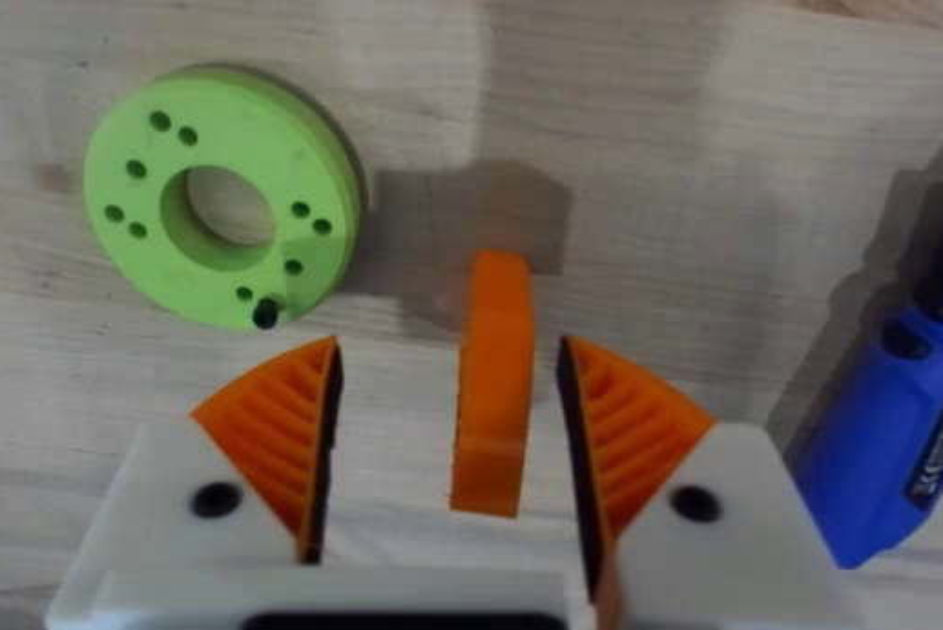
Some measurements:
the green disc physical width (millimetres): 86
